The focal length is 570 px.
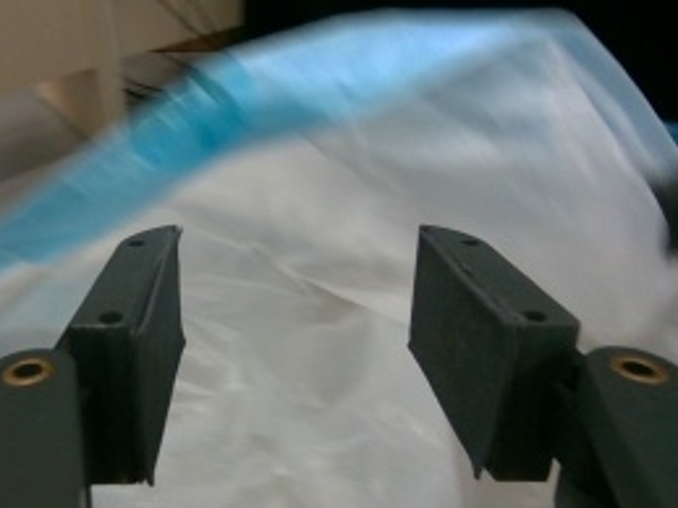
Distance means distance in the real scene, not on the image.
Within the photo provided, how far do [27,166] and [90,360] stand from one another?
182.1cm

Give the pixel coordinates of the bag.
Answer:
(318, 312)

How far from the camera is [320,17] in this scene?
1.332m

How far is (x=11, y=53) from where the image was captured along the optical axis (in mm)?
1262

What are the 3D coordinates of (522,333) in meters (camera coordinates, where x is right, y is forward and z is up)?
(0.024, 0.080, -0.011)

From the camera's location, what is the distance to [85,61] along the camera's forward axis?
55.86 inches

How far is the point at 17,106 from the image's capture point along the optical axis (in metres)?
1.861

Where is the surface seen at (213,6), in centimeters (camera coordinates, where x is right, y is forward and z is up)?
(-35.2, 153.5, 69.4)

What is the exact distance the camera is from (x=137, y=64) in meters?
2.012

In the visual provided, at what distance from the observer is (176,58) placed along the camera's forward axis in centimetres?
202.0

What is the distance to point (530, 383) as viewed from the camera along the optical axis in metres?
0.082

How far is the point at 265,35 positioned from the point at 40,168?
798 mm

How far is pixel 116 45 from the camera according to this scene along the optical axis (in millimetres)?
1426
